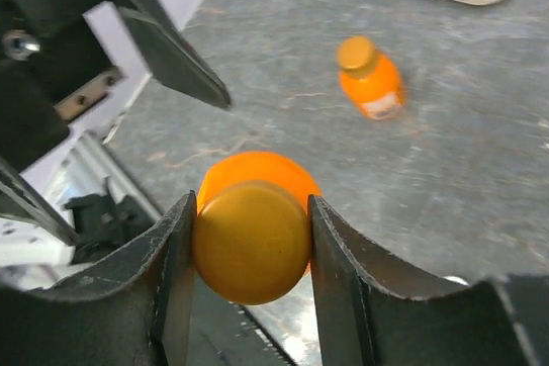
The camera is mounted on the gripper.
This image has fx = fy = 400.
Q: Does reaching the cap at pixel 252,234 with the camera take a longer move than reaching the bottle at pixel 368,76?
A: no
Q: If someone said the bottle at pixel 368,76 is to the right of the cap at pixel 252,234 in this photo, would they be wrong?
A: no
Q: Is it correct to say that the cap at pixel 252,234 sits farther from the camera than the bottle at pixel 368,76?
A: no
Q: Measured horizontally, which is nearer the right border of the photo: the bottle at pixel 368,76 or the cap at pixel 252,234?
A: the bottle
